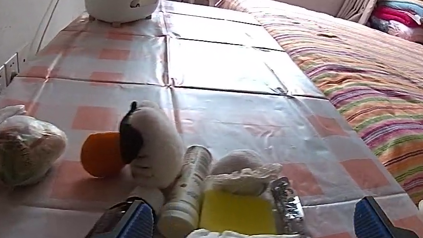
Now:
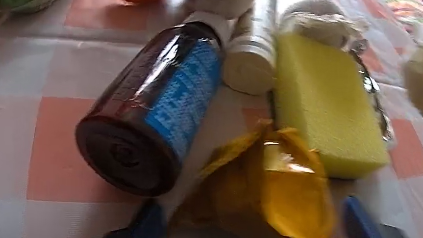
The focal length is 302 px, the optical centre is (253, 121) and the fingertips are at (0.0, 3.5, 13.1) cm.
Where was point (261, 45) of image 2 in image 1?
[183, 209]
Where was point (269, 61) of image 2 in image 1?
[188, 221]
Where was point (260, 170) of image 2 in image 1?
out of view
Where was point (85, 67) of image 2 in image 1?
[66, 230]
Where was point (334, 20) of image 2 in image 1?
[239, 176]
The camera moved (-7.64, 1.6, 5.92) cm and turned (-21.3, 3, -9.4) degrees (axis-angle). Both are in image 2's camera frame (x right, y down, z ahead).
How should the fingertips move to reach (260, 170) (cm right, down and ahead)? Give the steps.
In image 1: out of view, so can't triangulate
Depth ≈ 10.1 cm
Right of the camera = (x - centre x) * depth / focal length = (260 - 253) * 10.1 / 302 = 0.2 cm
Down from the camera = (y - centre y) * depth / focal length = (170 - 121) * 10.1 / 302 = 1.6 cm
Offset = (right, down, depth) - fingertips = (0.2, 1.6, 10.1) - (0.0, 3.5, 13.1) = (0.2, -1.9, -3.0) cm
Between the fingers? no
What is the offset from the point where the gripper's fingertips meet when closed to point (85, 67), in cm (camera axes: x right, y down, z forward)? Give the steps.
In image 1: (66, 230)
Lens distortion: too large to triangulate
Depth ≈ 14.9 cm
Right of the camera ≈ -9.5 cm
Down from the camera ≈ -3.0 cm
Offset = (right, down, depth) - fingertips = (-9.5, -3.0, 14.9) - (0.0, 3.5, 13.1) = (-9.5, -6.5, 1.8) cm
Between the fingers? no
